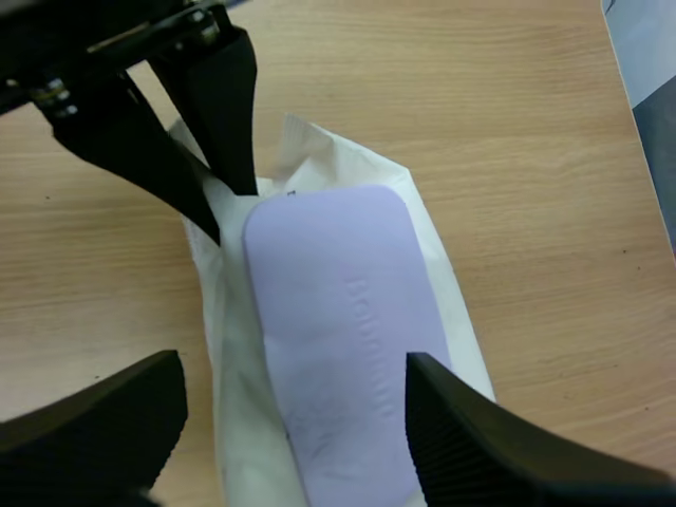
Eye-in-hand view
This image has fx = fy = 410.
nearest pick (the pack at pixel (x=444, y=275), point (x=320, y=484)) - point (x=320, y=484)
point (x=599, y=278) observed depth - 0.278 m
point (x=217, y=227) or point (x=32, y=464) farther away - point (x=217, y=227)
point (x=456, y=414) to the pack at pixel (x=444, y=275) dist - 0.101 m
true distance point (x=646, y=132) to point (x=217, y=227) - 0.334 m
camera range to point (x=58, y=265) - 0.198 m
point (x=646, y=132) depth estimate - 0.311 m
